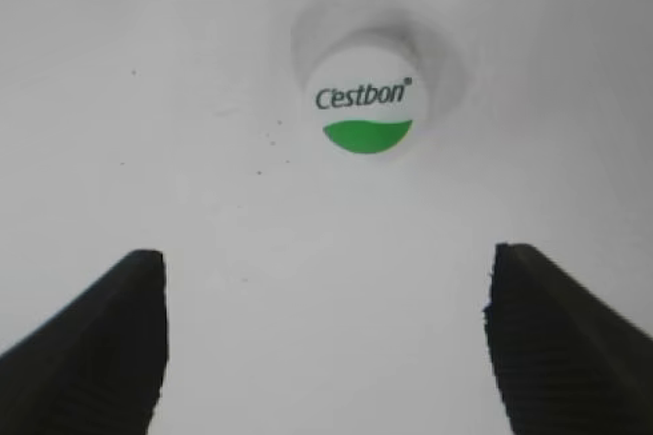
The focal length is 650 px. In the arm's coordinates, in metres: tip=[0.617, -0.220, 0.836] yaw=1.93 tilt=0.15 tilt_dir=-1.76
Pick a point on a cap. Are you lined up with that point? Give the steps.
Cap: at (364, 96)
Going straight down, the gripper lands at: (347, 207)
Error right in the image: about 0.004 m
Error up in the image: about 0.031 m
Image right, in the arm's axes = (cos(yaw), sin(yaw)) = (cos(1.93), sin(1.93)) = (-0.352, 0.936)
Image up, in the arm's axes = (-sin(yaw), cos(yaw)) = (-0.936, -0.352)
Move = error right * image right + error up * image up = 0.004 * (-0.352, 0.936) + 0.031 * (-0.936, -0.352) = (-0.030, -0.007) m
New position = tip + move = (0.617, -0.220) + (-0.030, -0.007) = (0.587, -0.227) m
Length of the move = sqrt((-0.030)^2 + (-0.007)^2) = 0.031 m
Lined up (within 0.02 m)? 0.031 >= 0.02, so no
